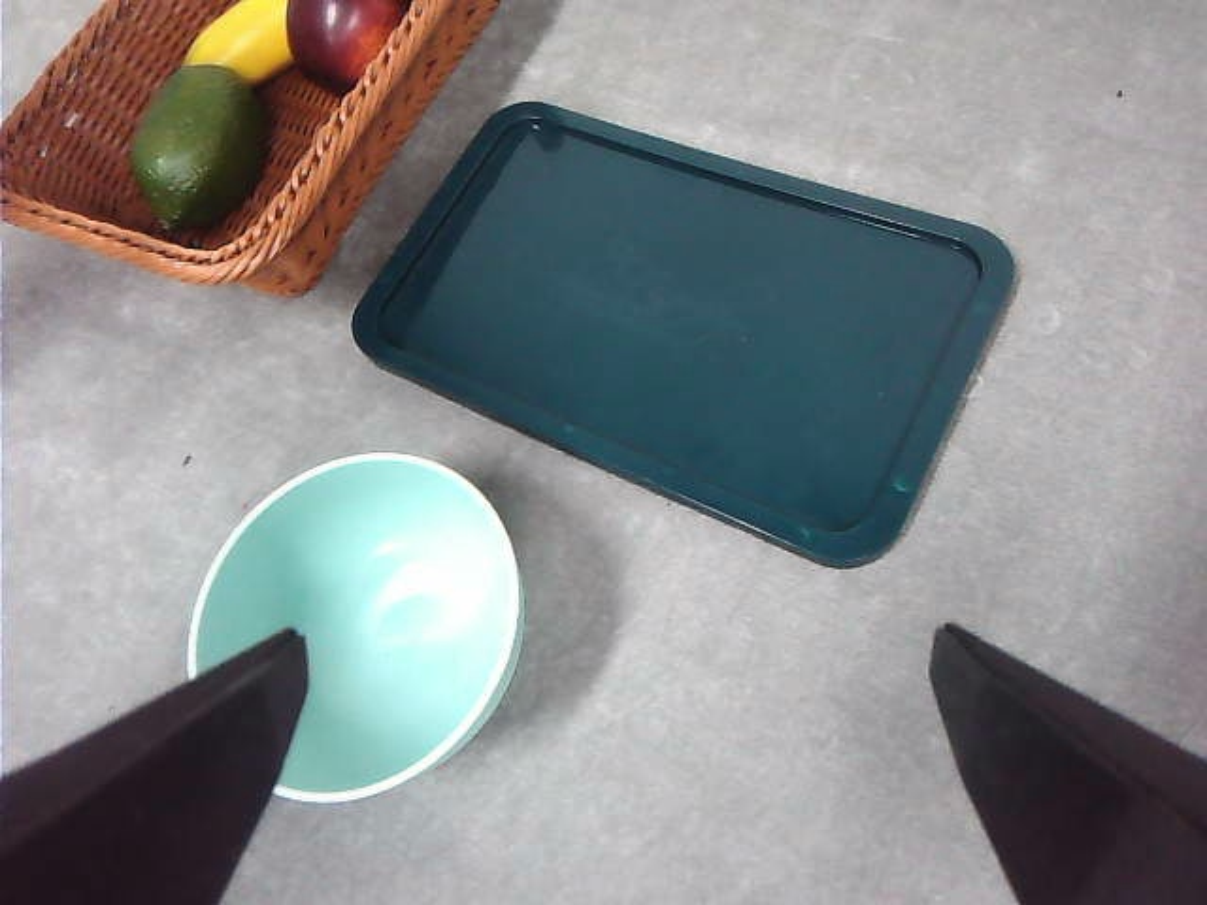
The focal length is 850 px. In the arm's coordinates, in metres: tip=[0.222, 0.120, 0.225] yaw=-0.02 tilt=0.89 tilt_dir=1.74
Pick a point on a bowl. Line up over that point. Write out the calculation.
Bowl: at (361, 625)
Spot straight below the gripper: (750, 806)
Error right in the picture ≈ -0.149 m
Error up in the picture ≈ 0.069 m
Picture right, in the arm's axes = (cos(yaw), sin(yaw)) = (cos(-0.02), sin(-0.02)) = (1.000, -0.020)
Picture up, in the arm's axes = (-sin(yaw), cos(yaw)) = (0.020, 1.000)
Move = error right * picture right + error up * picture up = -0.149 * (1.000, -0.020) + 0.069 * (0.020, 1.000) = (-0.148, 0.072) m
Goal = tip + move = (0.222, 0.120) + (-0.148, 0.072) = (0.074, 0.192) m
Distance to move = sqrt((-0.148)^2 + 0.072^2) = 0.165 m
Already lined up (within 0.02 m)? 0.165 >= 0.02, so no
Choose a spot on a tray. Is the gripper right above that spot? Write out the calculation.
Tray: at (689, 321)
Spot straight below the gripper: (750, 806)
Error right in the picture ≈ -0.011 m
Error up in the picture ≈ 0.197 m
Picture right, in the arm's axes = (cos(yaw), sin(yaw)) = (cos(-0.02), sin(-0.02)) = (1.000, -0.020)
Picture up, in the arm's axes = (-sin(yaw), cos(yaw)) = (0.020, 1.000)
Move = error right * picture right + error up * picture up = -0.011 * (1.000, -0.020) + 0.197 * (0.020, 1.000) = (-0.007, 0.197) m
Goal = tip + move = (0.222, 0.120) + (-0.007, 0.197) = (0.215, 0.317) m
Distance to move = sqrt((-0.007)^2 + 0.197^2) = 0.197 m
Lined up (within 0.02 m)? 0.197 >= 0.02, so no
